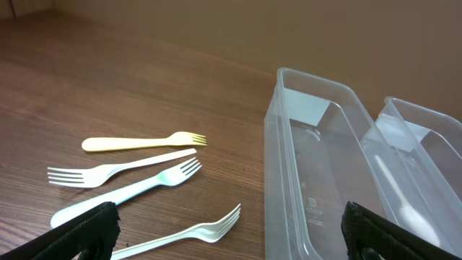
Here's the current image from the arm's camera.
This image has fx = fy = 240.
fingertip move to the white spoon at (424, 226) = right 19.2 centimetres, down 11.4 centimetres and forward 9.4 centimetres
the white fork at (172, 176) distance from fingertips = 20.5 centimetres
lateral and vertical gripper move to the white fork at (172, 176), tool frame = left 7.2 centimetres and down 10.4 centimetres
